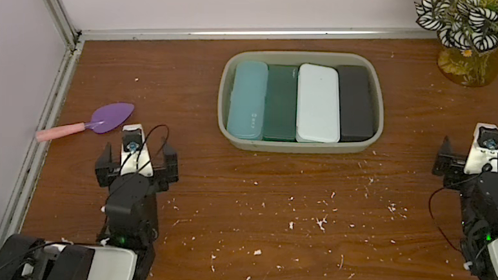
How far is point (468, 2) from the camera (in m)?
0.933
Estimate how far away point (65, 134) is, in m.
1.044
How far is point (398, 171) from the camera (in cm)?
97.7
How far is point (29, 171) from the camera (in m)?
1.046
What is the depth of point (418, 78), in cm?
115.7
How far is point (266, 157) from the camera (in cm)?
100.3
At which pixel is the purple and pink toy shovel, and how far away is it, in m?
(109, 116), 1.078 m
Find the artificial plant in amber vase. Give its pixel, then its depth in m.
(479, 13), 0.888 m
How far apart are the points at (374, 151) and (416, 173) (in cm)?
9.7
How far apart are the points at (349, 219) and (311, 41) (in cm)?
49.5
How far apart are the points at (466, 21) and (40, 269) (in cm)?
82.0
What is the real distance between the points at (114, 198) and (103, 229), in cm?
6.3
